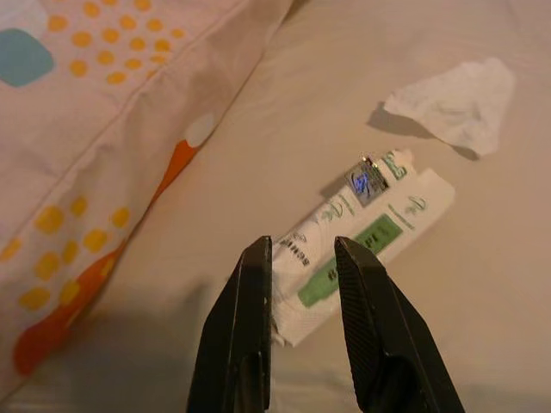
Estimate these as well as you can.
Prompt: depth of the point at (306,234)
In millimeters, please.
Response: In this image, the depth of the point at (306,234) is roughly 184 millimeters.

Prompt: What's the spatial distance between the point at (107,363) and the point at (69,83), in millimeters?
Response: The distance separating the point at (107,363) and the point at (69,83) is roughly 127 millimeters.

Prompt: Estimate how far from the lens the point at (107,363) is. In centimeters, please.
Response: The camera is separated from the point at (107,363) by 16.2 centimeters.

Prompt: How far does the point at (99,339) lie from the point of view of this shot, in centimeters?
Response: The distance between the lens and the point at (99,339) is 16.3 centimeters.

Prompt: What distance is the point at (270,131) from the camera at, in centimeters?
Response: Seen from the camera, the point at (270,131) lies at a depth of 23.6 centimeters.

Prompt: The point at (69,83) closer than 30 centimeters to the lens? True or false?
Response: true

